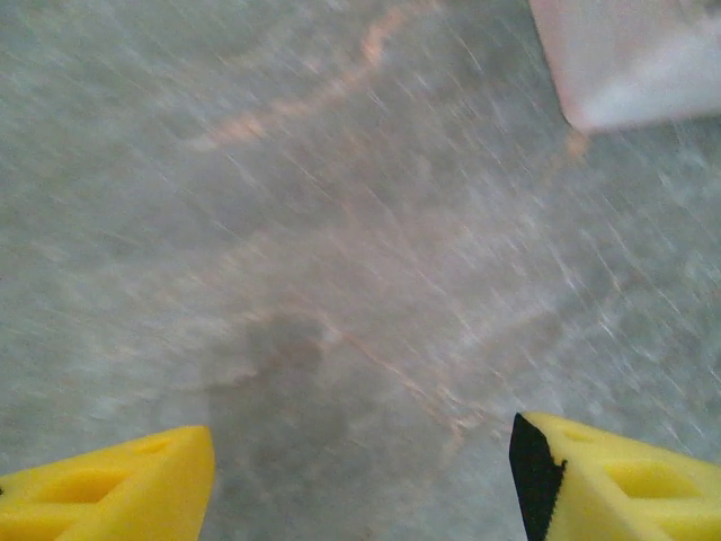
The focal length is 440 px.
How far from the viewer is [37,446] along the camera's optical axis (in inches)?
6.52

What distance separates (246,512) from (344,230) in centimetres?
12.2

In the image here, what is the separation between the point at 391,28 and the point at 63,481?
0.223 m

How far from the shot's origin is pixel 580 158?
222mm

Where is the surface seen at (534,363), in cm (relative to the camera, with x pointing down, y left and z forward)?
(4.2, -8.2, 20.1)

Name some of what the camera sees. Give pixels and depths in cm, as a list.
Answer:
- box (631,58): 18.0 cm

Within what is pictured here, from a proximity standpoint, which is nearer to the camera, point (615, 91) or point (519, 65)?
point (615, 91)

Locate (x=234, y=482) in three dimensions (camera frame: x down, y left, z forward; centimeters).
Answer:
(8.3, 4.7, 17.4)

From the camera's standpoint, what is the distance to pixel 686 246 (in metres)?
0.223

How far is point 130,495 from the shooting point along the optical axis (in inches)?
2.51

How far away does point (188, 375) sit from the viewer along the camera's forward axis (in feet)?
0.584

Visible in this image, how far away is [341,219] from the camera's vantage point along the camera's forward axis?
0.198 m

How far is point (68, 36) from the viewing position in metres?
0.193

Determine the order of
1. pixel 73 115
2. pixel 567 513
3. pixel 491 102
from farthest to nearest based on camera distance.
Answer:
pixel 491 102, pixel 73 115, pixel 567 513

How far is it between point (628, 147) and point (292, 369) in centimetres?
20.2

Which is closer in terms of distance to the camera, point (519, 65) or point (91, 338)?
point (91, 338)

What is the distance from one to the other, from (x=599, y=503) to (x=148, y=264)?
174 millimetres

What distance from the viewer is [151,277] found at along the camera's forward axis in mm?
182
